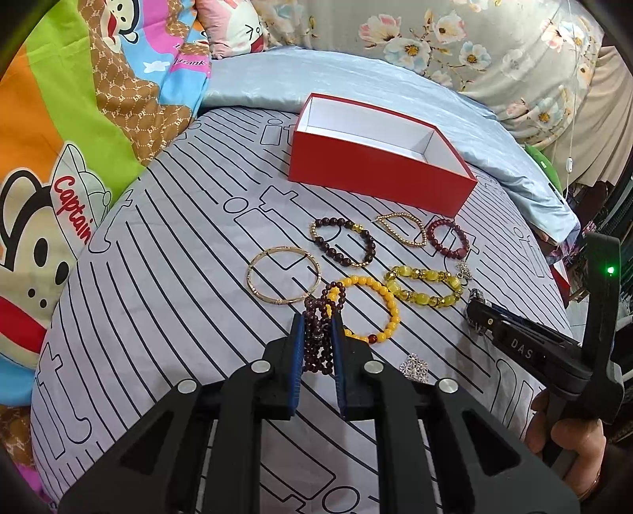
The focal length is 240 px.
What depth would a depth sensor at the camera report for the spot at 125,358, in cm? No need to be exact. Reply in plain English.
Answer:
The camera is separated from the spot at 125,358 by 13 cm.
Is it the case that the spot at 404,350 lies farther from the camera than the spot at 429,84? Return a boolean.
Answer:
False
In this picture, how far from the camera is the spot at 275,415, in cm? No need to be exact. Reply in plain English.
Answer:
The range from the camera to the spot at 275,415 is 6 cm.
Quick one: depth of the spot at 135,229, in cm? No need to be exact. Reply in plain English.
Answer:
Along the camera's viewing axis, the spot at 135,229 is 20 cm out.
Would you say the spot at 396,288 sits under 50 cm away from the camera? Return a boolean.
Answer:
True
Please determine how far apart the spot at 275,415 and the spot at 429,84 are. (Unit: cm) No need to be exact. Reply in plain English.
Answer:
Straight-line distance, the spot at 275,415 to the spot at 429,84: 124 cm.
